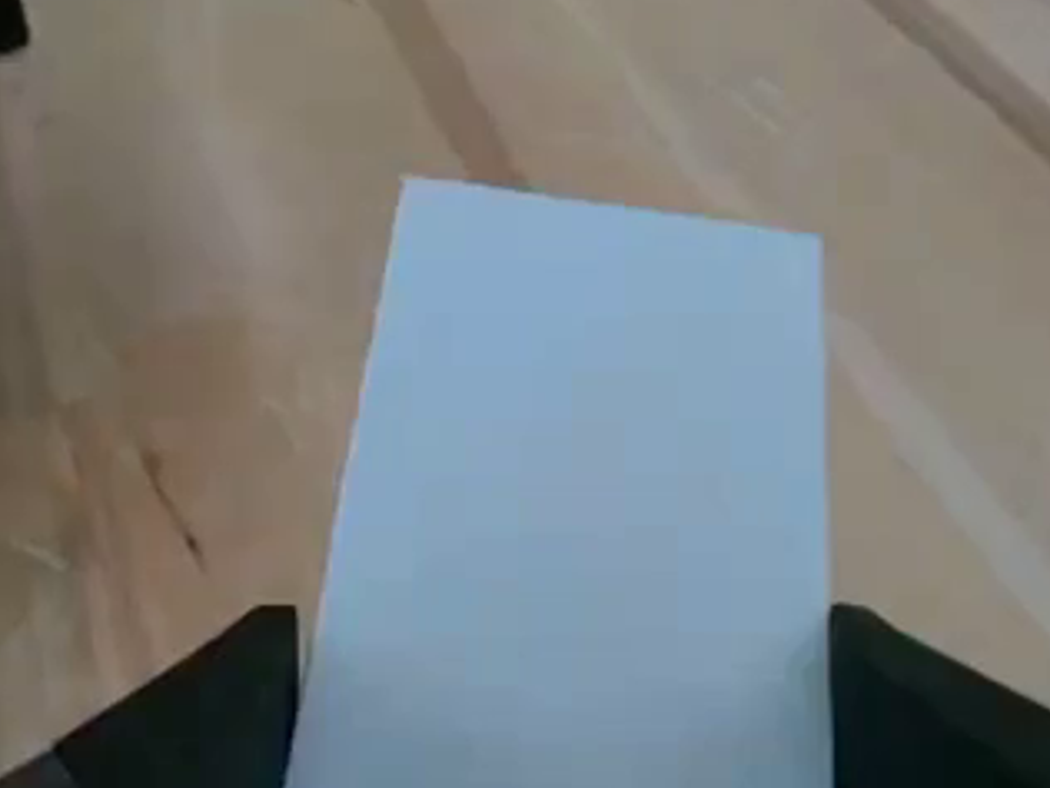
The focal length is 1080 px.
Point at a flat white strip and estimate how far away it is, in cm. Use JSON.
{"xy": [583, 520], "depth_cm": 10.4}
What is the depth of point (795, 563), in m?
0.104
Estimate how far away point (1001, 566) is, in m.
0.175
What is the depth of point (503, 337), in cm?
11.3
